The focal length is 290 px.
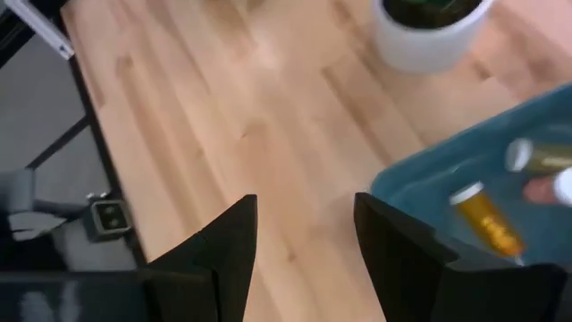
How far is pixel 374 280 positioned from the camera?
0.091 metres

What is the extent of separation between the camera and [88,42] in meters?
0.499

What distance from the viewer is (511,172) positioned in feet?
0.845

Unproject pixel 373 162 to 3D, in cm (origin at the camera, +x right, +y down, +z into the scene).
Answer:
(9.2, 0.4, 30.4)

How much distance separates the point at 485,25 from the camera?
28.5cm

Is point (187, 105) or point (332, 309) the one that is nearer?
point (332, 309)

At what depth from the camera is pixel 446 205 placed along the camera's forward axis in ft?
0.892

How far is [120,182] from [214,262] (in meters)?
0.426

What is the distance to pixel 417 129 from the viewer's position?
0.961 ft

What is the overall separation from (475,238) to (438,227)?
0.101ft

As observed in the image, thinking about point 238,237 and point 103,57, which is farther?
point 103,57

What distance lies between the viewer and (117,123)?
17.47 inches

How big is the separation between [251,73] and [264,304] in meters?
0.274

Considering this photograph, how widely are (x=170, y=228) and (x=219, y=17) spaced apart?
0.294m

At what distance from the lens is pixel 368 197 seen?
0.332 ft

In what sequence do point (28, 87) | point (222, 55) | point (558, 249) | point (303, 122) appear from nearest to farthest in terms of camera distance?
1. point (558, 249)
2. point (303, 122)
3. point (222, 55)
4. point (28, 87)

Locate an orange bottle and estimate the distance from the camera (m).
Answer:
(483, 219), 0.250 m

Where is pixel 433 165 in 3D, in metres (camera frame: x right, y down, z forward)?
(0.131, 0.005, 0.257)
